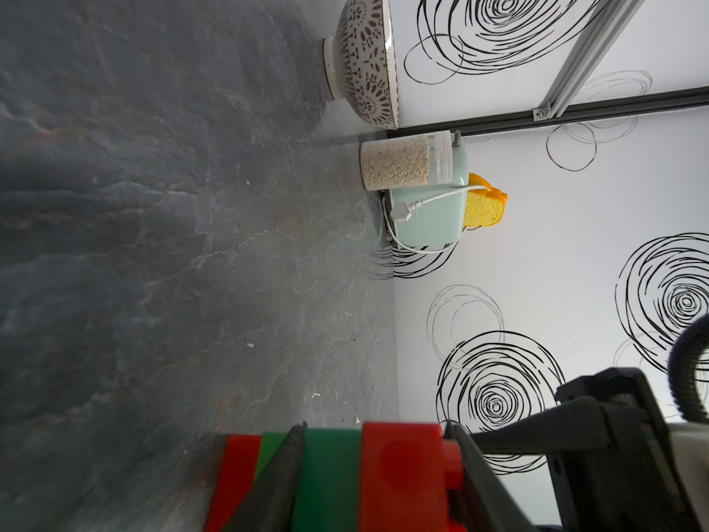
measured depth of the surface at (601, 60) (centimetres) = 57
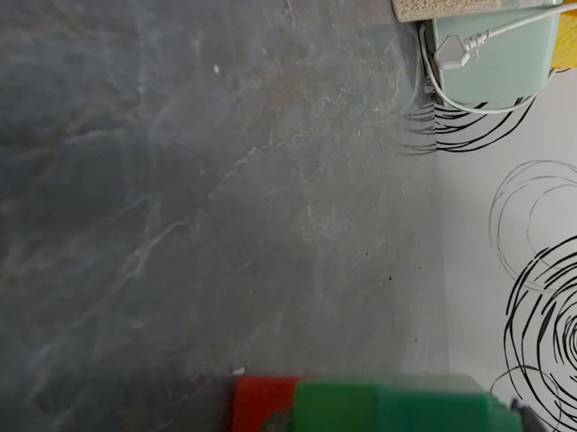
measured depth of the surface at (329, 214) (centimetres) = 19
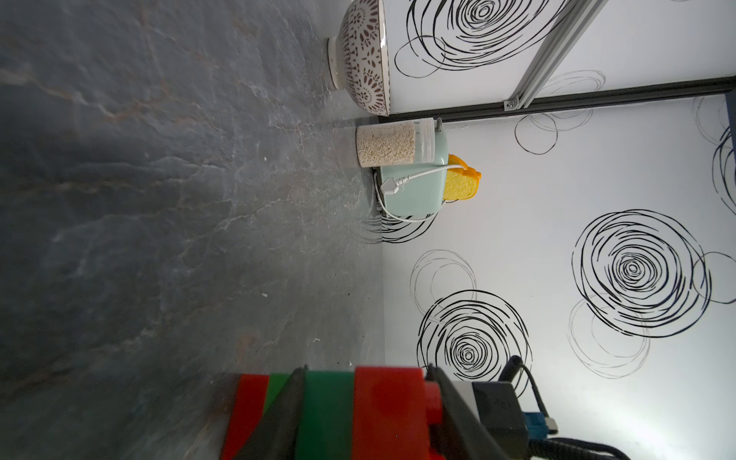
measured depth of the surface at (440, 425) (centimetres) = 8
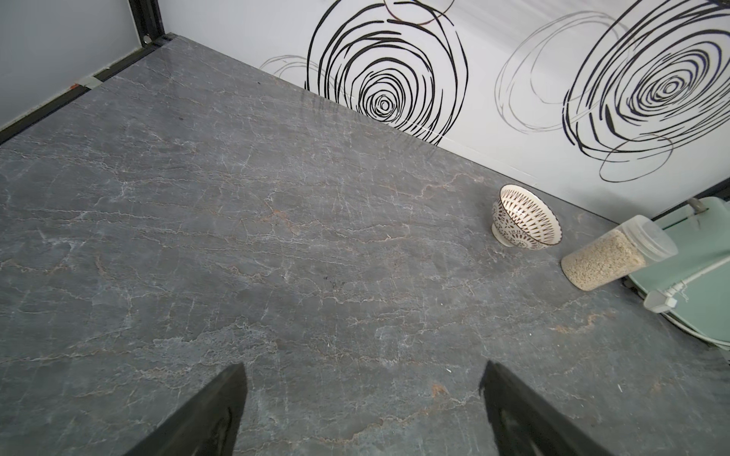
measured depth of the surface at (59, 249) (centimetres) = 22
